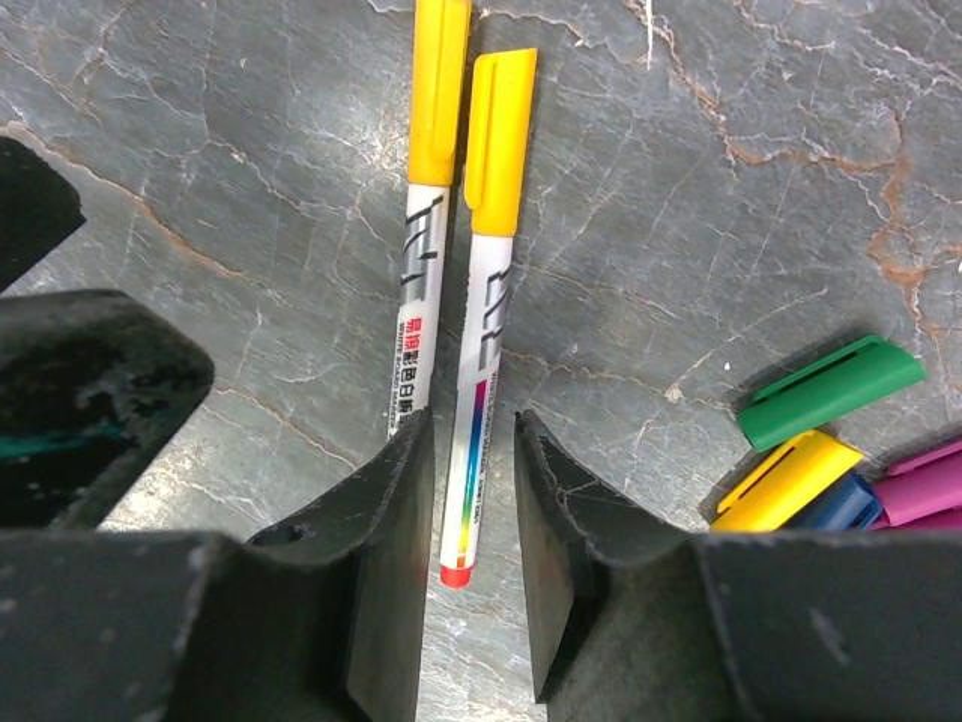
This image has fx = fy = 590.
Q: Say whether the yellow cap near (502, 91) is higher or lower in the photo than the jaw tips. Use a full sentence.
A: In the photo, the yellow cap near (502, 91) appears higher than the jaw tips.
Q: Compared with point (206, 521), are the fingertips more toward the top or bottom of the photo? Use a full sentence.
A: The fingertips are closer to the top edge than point (206, 521).
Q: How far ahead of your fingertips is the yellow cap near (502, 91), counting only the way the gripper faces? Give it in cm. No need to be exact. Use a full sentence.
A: The axial distance from the jaws to the yellow cap near (502, 91) is 4 centimetres.
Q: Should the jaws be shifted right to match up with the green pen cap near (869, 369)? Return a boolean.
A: true
